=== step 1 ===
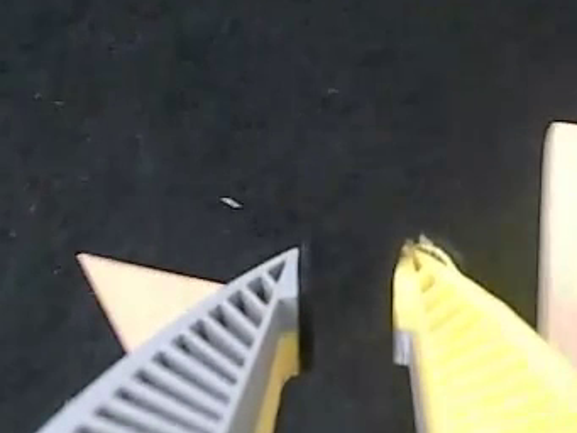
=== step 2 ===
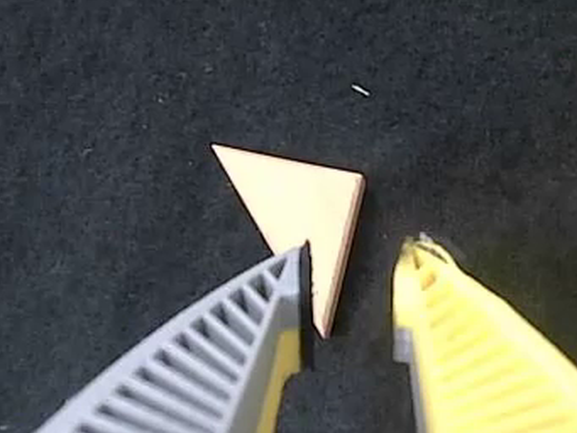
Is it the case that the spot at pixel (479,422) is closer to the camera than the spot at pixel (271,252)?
Yes
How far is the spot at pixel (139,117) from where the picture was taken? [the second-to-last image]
Approximately 0.202 metres.
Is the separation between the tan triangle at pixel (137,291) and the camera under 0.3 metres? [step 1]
Yes
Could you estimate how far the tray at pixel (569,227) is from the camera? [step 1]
That's 0.174 metres.
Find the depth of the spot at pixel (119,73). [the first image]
Looks like 0.208 metres.
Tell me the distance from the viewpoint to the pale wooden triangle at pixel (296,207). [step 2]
Roughly 0.163 metres.
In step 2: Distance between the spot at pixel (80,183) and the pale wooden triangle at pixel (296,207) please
approx 0.055 metres
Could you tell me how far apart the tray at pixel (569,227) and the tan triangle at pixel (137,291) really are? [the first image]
Estimated: 0.099 metres.
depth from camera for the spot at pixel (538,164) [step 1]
I'd say 0.185 metres.
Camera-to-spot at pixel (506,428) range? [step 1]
0.092 metres or so.
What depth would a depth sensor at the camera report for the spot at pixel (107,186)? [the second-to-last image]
The camera is 0.195 metres from the spot at pixel (107,186).
